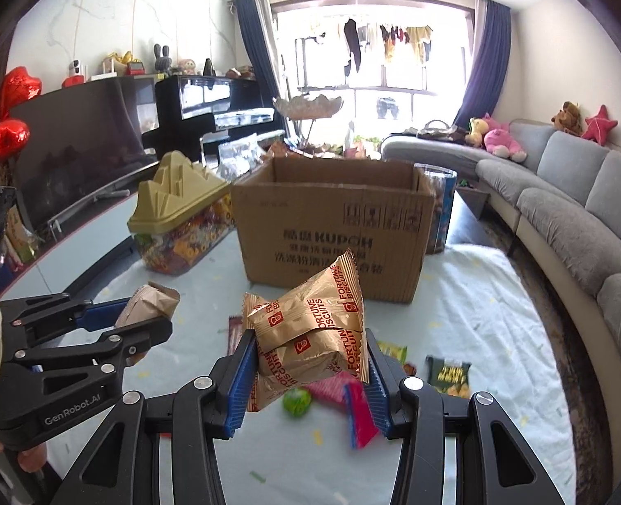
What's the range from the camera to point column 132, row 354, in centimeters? 9.9
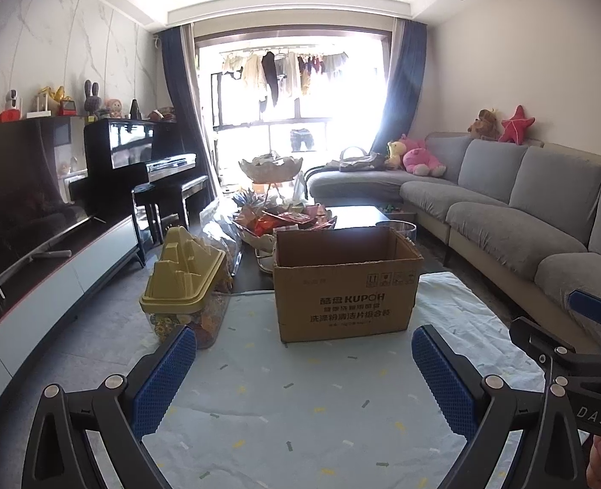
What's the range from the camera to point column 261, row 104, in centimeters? 346.0
